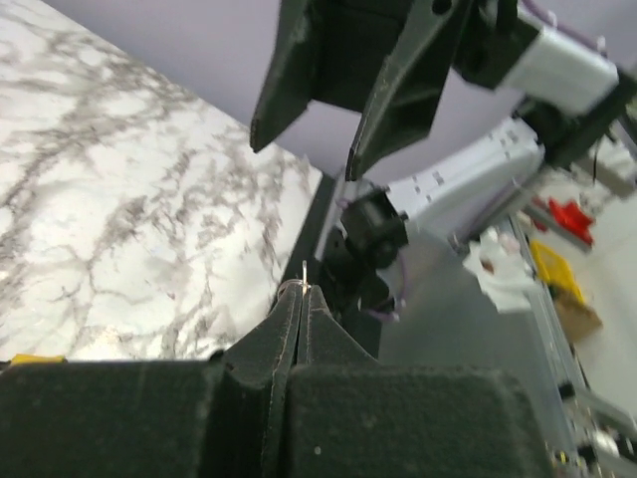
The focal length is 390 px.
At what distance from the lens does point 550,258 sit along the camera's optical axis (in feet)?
10.045

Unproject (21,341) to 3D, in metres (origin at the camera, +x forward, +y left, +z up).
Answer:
(0.332, 0.258, -0.084)

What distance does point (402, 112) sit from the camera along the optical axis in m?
0.185

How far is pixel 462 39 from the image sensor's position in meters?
0.270

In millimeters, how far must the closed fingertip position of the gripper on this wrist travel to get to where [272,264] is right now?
398

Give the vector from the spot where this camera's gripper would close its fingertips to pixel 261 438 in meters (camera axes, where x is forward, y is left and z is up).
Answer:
(-0.091, 0.003, -0.011)

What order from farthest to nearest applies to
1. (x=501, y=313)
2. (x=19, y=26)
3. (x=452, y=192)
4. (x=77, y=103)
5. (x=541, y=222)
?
(x=541, y=222) → (x=501, y=313) → (x=19, y=26) → (x=77, y=103) → (x=452, y=192)

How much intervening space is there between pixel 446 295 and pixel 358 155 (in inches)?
24.06

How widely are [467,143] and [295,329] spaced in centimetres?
72.5

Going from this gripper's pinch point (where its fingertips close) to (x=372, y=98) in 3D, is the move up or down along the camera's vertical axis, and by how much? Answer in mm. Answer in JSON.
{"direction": "up", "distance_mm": 78}

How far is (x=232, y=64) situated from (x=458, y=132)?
43.6 centimetres

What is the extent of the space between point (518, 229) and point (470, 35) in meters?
1.008

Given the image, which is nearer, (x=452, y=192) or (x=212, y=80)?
(x=452, y=192)

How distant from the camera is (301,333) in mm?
96

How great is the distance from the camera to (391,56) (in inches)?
6.36

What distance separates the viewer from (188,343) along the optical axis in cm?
40.8

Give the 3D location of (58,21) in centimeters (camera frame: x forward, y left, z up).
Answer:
(65.2, 44.4, 37.5)

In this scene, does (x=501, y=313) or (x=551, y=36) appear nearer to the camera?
(x=551, y=36)

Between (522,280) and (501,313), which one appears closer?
(501,313)

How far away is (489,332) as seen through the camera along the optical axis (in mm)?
705

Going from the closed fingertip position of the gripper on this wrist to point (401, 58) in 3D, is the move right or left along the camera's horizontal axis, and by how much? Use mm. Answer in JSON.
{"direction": "right", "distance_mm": 40}

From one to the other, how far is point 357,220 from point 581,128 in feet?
0.906

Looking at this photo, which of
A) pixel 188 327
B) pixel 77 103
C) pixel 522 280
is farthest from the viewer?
pixel 522 280

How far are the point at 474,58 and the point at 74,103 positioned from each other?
537 mm

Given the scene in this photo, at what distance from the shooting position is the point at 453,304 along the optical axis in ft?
2.306

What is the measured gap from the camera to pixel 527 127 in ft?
1.543

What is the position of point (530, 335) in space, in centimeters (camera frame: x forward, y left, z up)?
(77.5, -42.0, -18.3)
